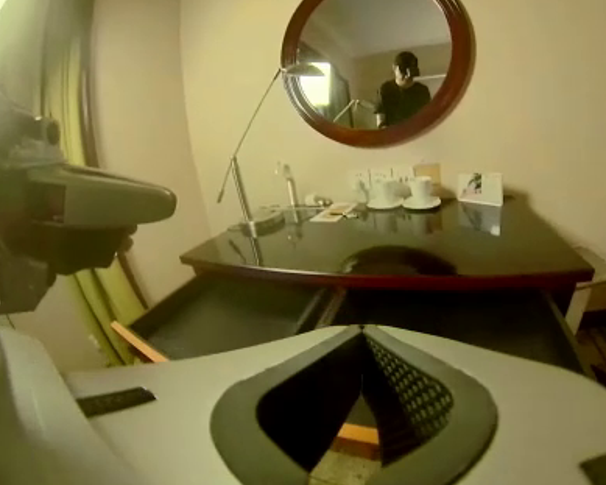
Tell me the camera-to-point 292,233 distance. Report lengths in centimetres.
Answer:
81.1 cm
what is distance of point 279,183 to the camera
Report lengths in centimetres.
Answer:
117.3 cm
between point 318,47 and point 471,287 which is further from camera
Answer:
point 318,47
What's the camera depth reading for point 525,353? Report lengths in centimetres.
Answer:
28.0 cm
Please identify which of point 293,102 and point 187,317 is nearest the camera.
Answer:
point 187,317
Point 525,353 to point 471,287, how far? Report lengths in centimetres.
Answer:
15.6 cm
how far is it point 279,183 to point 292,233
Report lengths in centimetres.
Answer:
45.4 cm
